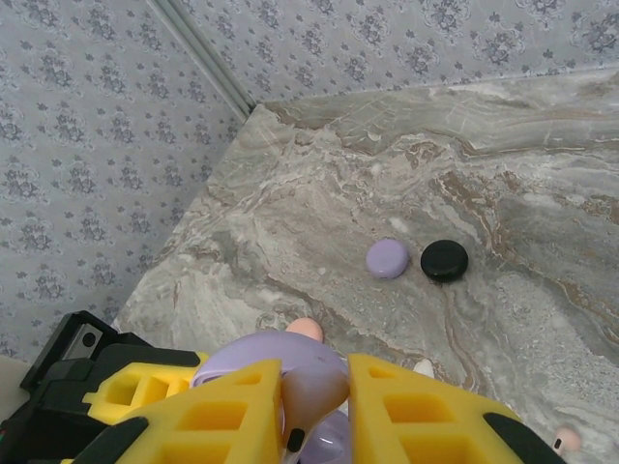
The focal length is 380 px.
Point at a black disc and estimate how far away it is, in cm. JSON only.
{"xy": [443, 256], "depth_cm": 40.3}
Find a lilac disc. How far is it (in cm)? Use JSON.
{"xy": [388, 255], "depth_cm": 43.6}
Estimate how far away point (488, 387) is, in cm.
33.3
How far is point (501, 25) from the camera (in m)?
0.487
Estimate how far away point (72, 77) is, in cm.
61.2
